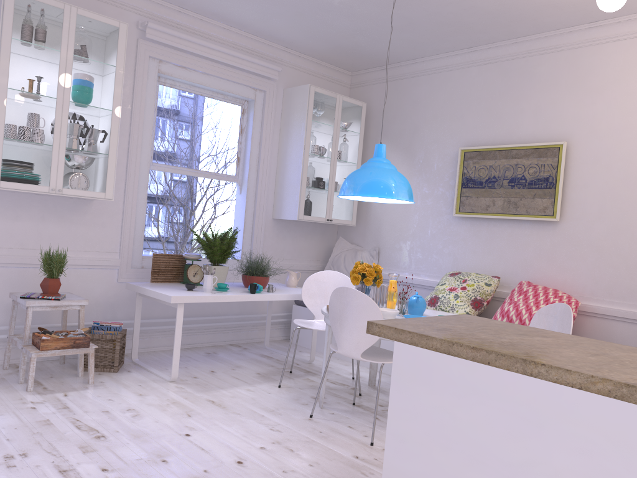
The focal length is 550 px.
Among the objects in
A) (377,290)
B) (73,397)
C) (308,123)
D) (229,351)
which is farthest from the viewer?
(308,123)

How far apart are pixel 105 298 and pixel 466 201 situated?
3211mm

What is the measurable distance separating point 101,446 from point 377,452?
1410 mm

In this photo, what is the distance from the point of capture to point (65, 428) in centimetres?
289

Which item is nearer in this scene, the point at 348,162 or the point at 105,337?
the point at 105,337

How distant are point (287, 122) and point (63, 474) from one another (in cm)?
388

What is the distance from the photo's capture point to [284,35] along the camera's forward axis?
202 inches

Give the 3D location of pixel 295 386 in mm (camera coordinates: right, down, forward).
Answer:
(-167, 1081, 4054)

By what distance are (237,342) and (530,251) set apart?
2.79 metres

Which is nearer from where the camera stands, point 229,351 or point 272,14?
point 272,14

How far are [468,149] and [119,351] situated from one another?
133 inches

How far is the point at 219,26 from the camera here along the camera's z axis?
4.96 metres

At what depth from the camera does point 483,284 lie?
4.58m

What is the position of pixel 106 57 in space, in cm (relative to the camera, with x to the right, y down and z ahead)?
(-152, -130, 396)

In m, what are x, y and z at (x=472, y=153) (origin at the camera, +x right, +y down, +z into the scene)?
(1.38, -0.77, 4.95)

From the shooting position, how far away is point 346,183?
12.8ft

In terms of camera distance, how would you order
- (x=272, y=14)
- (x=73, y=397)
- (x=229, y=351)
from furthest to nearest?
(x=229, y=351)
(x=272, y=14)
(x=73, y=397)

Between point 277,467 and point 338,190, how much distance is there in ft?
11.2

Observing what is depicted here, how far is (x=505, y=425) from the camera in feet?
5.20

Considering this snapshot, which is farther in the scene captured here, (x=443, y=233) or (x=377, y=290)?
(x=443, y=233)

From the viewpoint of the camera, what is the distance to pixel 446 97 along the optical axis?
17.2 ft

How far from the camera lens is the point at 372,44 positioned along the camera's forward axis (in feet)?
16.9

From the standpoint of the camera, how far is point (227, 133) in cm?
533
